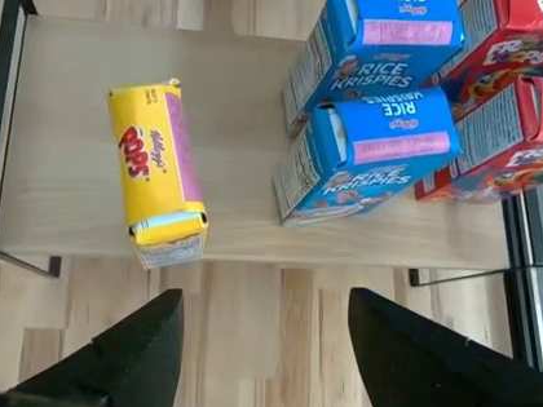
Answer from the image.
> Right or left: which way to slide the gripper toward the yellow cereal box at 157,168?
left
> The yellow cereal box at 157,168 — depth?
18.9cm
